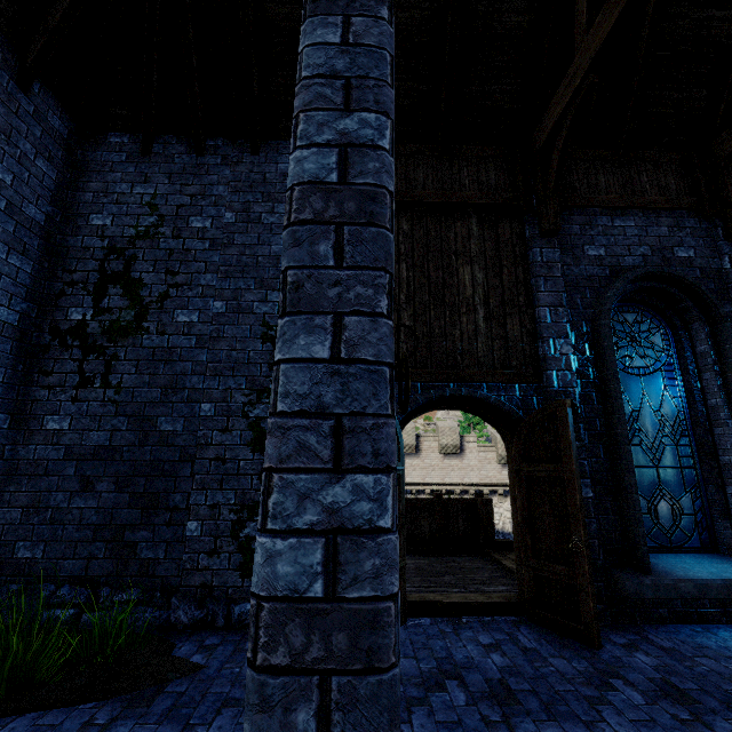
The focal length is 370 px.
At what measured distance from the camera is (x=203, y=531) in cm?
461

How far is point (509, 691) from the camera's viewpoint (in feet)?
10.4

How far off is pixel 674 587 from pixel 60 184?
32.7ft

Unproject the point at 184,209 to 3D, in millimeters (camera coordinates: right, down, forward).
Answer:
(-2838, -2444, 5730)

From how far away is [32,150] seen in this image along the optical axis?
5.16m

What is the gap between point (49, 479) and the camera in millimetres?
4707

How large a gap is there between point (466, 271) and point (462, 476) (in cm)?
2179

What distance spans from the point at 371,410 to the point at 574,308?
17.3ft

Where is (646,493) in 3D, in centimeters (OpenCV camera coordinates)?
(402, 183, 524)

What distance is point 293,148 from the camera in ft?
5.44

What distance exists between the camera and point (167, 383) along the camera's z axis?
5.05 m

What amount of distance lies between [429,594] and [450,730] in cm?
256

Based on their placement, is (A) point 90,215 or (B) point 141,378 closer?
(B) point 141,378

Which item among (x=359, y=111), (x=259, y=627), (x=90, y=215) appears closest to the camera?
(x=259, y=627)

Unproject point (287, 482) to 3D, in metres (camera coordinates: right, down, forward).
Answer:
(-0.27, 0.40, 1.26)

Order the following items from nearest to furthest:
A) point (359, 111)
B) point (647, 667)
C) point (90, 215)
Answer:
point (359, 111) < point (647, 667) < point (90, 215)

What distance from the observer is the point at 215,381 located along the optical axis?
16.6 feet

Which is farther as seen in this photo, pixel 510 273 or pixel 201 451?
pixel 510 273

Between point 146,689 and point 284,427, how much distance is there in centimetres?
352

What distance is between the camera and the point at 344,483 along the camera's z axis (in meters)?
1.27

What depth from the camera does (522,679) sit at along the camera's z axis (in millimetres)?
3328

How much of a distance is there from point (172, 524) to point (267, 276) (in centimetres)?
359

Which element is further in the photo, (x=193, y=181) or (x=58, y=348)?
(x=193, y=181)
